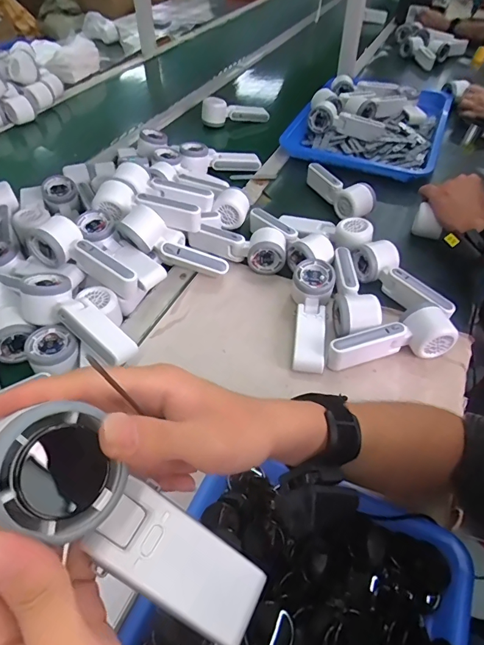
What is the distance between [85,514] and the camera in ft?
0.585

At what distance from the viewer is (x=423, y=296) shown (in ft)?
1.859

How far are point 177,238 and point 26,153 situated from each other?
644 mm

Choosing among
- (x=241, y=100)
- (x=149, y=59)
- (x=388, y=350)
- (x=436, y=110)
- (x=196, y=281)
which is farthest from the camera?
(x=241, y=100)

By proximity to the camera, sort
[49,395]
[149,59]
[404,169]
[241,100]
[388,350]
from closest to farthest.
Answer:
1. [49,395]
2. [388,350]
3. [404,169]
4. [149,59]
5. [241,100]

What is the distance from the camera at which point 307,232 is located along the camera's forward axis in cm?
67.0

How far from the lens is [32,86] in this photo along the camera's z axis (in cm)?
102.9

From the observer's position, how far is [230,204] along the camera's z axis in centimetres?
67.6

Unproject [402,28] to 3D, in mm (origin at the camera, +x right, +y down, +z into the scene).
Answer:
(533, -979, 1367)

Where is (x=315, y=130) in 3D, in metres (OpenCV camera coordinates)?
(0.163, -0.428, 0.913)

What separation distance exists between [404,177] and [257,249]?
413 millimetres

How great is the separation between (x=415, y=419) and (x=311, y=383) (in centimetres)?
18.1

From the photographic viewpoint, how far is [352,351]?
0.522 m

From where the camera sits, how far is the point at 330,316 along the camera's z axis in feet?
1.889

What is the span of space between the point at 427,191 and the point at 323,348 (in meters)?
0.371

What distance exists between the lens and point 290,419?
0.881 ft

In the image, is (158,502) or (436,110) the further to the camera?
(436,110)

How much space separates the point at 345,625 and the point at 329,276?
396 millimetres

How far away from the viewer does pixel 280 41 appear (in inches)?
46.31

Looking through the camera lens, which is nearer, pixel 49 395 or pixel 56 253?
pixel 49 395

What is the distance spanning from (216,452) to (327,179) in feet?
2.205

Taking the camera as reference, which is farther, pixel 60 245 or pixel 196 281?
pixel 196 281

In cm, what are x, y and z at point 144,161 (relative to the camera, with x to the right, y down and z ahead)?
(-18.9, -31.4, 79.9)
